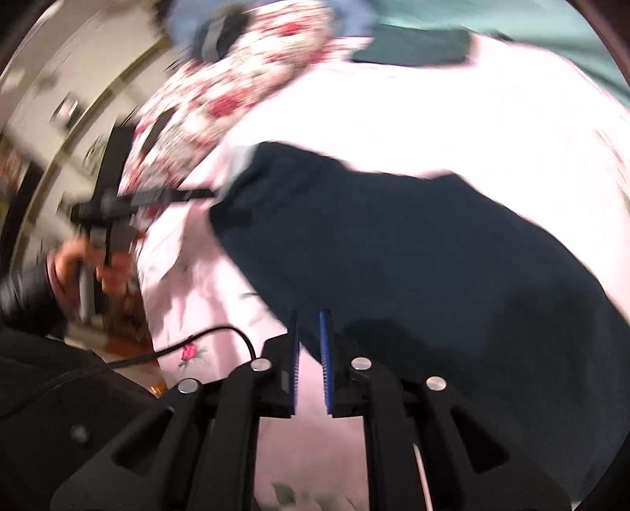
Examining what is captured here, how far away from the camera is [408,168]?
0.756 feet

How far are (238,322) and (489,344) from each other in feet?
0.723

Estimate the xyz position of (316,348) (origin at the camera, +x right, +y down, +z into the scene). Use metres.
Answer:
(0.004, 0.070, 0.177)

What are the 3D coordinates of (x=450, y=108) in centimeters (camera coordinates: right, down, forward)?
(18.6, -19.9, 23.9)

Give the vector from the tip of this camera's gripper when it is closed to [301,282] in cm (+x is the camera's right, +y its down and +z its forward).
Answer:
(-1.0, -1.5, 8.0)

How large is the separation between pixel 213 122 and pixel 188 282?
0.363 meters

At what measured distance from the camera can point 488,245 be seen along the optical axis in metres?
0.154

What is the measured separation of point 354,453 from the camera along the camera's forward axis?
128 mm

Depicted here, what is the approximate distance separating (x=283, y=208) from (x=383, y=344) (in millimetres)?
167

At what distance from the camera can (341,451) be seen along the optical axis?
0.132 m

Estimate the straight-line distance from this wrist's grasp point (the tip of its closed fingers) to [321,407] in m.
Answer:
0.081

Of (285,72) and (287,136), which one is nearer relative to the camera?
(287,136)

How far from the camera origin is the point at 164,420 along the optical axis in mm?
51

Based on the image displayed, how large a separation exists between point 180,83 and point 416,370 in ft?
3.030

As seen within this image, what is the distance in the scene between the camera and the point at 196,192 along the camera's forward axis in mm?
249

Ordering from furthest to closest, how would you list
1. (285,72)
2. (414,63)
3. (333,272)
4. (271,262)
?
(285,72) > (414,63) > (271,262) > (333,272)

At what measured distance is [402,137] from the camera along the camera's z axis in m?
0.253

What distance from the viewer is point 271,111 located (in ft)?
1.439

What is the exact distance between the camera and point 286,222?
0.240 m

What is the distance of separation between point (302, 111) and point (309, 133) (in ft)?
0.280

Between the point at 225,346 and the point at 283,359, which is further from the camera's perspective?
the point at 225,346

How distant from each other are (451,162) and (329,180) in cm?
13.3

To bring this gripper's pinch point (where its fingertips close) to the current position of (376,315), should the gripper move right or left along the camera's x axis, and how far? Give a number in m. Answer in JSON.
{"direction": "right", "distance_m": 0.046}

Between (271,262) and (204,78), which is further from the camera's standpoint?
(204,78)

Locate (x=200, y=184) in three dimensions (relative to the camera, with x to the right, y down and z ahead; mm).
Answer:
(-213, -139, 414)

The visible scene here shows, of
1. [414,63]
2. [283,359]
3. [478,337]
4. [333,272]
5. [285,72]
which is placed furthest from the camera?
[285,72]

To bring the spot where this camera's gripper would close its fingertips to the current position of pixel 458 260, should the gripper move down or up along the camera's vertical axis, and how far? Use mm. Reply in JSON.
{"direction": "up", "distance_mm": 33}
